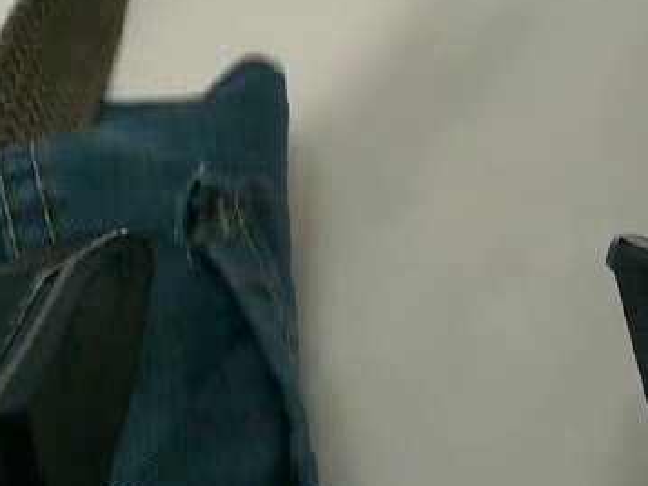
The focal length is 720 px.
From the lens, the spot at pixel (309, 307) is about 13.9 cm away.
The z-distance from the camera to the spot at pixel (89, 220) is 12.5 cm.
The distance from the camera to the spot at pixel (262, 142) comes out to 13.9 cm.
